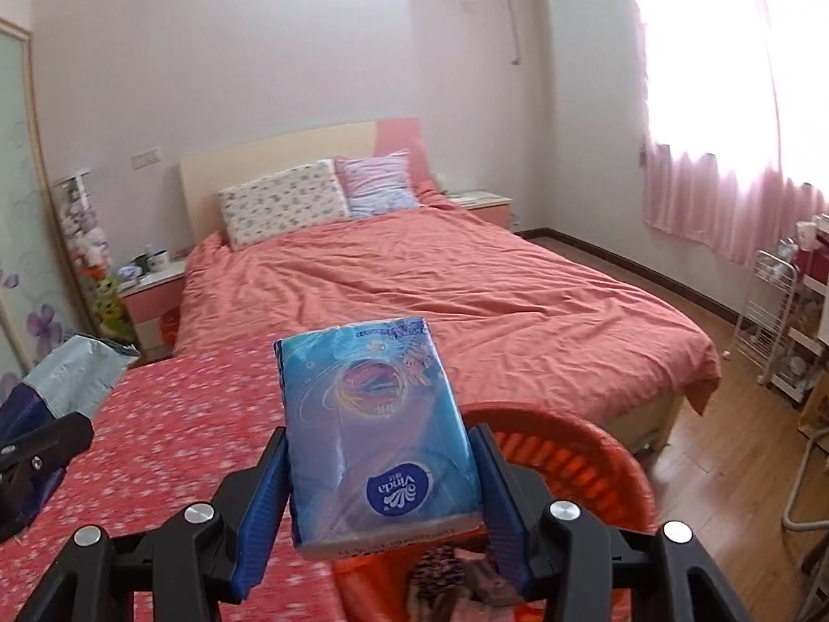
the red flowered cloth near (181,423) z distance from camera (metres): 0.403
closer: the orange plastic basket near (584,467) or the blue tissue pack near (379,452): blue tissue pack
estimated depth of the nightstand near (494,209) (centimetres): 231.6
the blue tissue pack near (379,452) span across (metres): 0.048
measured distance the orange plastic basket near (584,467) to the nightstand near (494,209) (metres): 2.223
